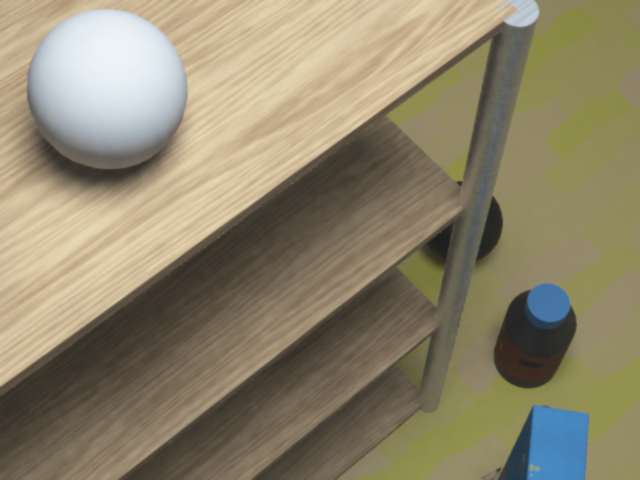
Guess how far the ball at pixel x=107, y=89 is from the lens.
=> Roughly 38.4 cm.
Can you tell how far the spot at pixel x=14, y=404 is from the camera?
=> Approximately 55.1 cm.
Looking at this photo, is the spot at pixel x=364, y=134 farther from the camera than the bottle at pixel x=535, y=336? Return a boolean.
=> False
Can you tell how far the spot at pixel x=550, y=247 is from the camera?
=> Somewhere near 94.6 cm.
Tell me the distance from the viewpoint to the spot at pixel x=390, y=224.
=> It's about 59.5 cm away.
